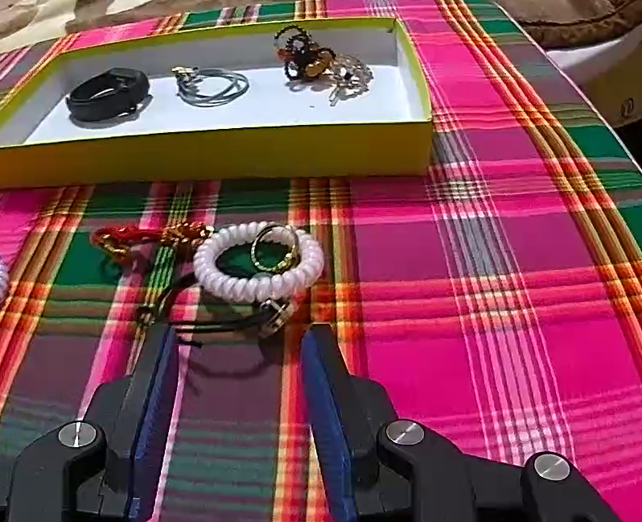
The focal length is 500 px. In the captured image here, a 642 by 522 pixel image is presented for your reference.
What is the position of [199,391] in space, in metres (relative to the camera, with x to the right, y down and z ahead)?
(-0.044, 0.049, 0.176)

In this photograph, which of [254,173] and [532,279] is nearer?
[532,279]

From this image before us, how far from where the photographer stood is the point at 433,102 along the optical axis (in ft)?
1.00

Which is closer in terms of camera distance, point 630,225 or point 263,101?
point 630,225

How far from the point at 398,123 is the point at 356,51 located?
14.7 cm

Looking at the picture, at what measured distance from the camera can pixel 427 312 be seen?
197 mm

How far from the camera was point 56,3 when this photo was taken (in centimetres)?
72.2

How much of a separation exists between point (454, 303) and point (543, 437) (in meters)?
0.07

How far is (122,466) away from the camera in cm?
7.1

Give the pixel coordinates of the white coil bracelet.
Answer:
[260,267]

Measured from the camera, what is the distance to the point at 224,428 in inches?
6.52

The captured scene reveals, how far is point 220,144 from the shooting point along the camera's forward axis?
0.24 m

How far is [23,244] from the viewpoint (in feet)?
0.77

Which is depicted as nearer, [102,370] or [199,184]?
[102,370]

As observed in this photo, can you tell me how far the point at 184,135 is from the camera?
238mm

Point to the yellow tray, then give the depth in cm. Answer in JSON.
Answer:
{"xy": [207, 151], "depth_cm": 24.5}

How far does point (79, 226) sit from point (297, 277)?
5.16 inches

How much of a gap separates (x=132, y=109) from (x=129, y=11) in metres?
0.49

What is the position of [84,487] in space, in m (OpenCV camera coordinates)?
(-0.036, 0.038, 0.068)
